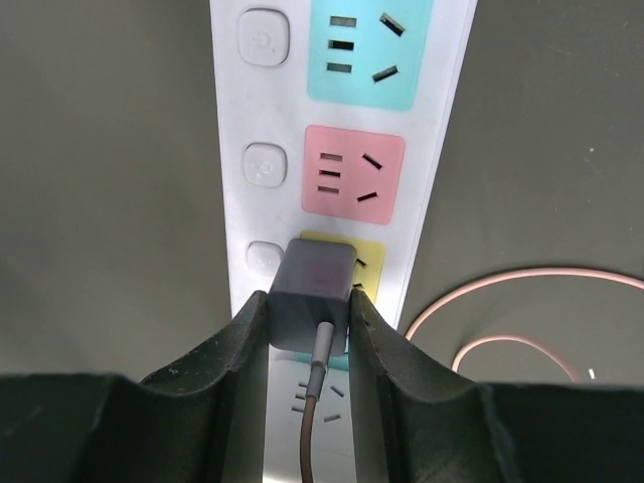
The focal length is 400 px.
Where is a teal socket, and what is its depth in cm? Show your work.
Position in the image: (367, 42)
Edges: (311, 49), (423, 55)
Span in pixels = √((423 − 311)² + (55 − 49)²) = 112 px
Actual span ≈ 3.3 cm
Depth = focal length × actual span / span in pixels = 400 × 3.3 / 112 = 11.8 cm
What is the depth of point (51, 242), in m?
0.23
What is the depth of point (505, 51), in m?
0.13
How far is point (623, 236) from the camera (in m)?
0.16
